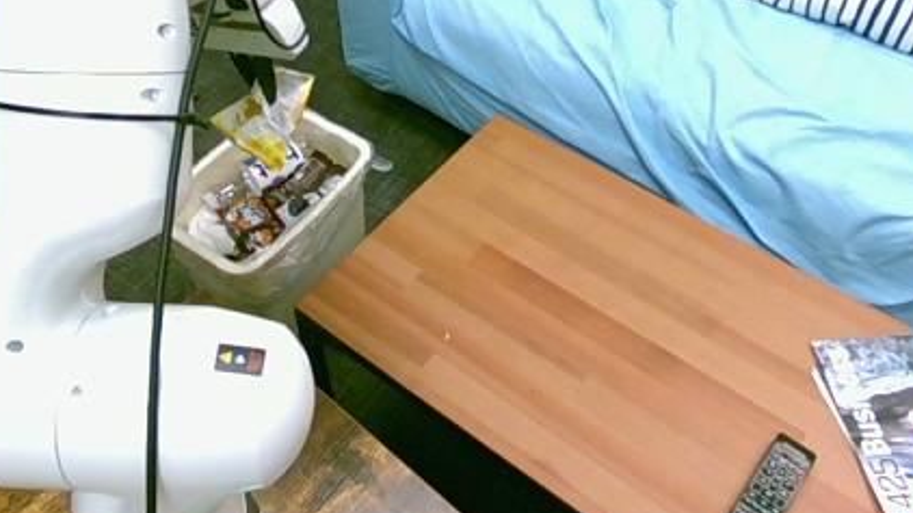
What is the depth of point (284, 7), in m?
1.035
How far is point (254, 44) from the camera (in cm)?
107.5
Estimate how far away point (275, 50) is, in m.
1.062
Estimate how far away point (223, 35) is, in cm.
109.4
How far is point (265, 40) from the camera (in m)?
1.057
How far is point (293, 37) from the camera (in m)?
1.047
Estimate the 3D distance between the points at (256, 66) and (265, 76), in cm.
2.3
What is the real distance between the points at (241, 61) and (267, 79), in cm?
4.1
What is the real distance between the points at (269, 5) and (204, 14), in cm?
8.6
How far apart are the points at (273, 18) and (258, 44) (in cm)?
6.1
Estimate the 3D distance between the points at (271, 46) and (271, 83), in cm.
10.4
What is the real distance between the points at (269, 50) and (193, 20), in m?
0.123
